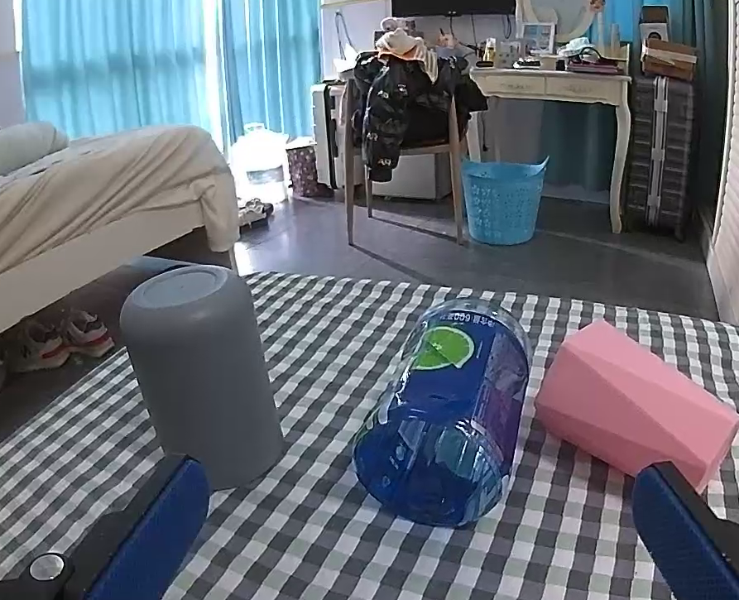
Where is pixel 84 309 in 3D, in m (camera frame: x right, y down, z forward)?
(-0.994, 0.028, 1.582)

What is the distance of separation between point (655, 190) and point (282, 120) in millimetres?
2490

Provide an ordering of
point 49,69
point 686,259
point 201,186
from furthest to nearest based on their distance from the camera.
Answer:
1. point 49,69
2. point 686,259
3. point 201,186

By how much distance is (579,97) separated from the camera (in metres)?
1.948

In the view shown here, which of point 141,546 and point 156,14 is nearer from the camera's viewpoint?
point 141,546

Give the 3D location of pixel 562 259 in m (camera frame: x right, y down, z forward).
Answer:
(0.733, -0.158, 1.851)

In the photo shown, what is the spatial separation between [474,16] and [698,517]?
286.2 cm

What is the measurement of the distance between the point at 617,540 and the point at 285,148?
2.988 m

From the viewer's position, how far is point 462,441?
193mm

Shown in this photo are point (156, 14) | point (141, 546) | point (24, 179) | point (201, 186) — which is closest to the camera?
point (141, 546)

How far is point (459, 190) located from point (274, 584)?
191.8 cm

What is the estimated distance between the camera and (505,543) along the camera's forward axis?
0.205 m

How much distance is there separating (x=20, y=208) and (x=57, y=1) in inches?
83.21

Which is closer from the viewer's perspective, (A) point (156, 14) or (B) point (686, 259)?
(B) point (686, 259)

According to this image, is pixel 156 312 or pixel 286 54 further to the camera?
pixel 286 54

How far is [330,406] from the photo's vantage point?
0.311 m

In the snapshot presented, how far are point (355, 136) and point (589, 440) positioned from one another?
1.820m

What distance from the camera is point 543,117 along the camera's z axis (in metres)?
2.420

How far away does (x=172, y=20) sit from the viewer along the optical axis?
299.0cm

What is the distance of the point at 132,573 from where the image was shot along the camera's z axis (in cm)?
7.1

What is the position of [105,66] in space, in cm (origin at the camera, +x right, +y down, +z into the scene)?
(-169.3, -145.7, 266.8)

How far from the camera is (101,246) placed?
1.347 m

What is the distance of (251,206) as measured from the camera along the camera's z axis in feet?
8.429
